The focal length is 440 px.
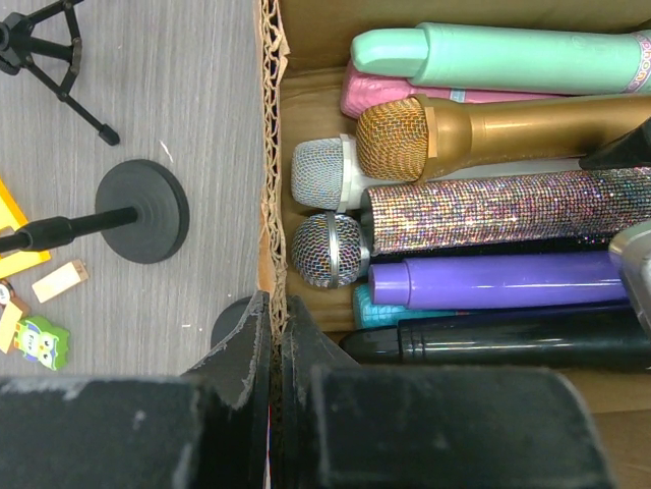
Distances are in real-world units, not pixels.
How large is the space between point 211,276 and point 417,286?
26.1 centimetres

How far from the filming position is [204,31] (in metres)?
0.399

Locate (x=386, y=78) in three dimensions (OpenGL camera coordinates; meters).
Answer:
(0.033, 0.091, -0.246)

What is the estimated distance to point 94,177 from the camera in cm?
46.1

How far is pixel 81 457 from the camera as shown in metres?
0.029

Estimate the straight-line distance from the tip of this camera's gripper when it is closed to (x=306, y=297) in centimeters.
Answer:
14.9

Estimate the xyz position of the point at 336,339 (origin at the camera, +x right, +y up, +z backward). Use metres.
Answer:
(0.006, -0.063, -0.291)

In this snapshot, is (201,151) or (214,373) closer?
(214,373)

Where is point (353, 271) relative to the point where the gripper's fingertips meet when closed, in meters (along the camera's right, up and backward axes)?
(0.032, 0.003, -0.117)

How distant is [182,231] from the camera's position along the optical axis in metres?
0.440

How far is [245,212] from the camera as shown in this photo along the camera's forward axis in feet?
1.397

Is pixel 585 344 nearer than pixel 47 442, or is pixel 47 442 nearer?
pixel 47 442

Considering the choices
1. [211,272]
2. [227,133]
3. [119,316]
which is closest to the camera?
[227,133]

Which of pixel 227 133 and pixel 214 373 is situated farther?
pixel 227 133

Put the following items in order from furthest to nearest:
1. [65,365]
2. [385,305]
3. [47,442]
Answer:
[65,365]
[385,305]
[47,442]

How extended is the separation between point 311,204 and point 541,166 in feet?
0.439

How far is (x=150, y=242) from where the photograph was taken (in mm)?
442

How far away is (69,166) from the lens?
1.528ft

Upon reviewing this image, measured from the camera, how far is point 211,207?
1.424ft

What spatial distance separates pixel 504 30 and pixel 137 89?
0.342 meters

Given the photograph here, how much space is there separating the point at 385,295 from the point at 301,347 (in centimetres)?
16.7

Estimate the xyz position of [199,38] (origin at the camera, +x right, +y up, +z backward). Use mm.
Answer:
(-118, 193, -401)

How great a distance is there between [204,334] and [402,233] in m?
0.299

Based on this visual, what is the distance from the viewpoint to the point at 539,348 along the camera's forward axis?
0.249 meters

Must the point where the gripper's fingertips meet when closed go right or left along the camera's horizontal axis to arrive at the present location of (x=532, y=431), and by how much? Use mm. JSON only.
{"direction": "right", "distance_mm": 31}

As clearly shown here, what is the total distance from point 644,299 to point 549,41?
175 mm

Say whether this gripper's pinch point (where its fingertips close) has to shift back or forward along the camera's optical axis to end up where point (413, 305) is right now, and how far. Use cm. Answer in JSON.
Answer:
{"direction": "forward", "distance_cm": 11.0}
